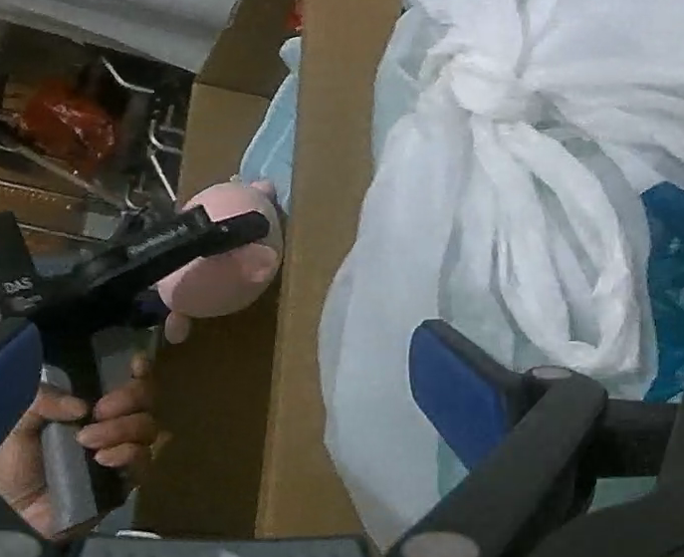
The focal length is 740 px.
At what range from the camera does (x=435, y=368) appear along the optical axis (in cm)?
12.5

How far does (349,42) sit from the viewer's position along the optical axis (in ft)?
1.324

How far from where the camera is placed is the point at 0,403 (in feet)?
0.342

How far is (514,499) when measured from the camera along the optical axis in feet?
0.242

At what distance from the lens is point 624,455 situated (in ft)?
0.302
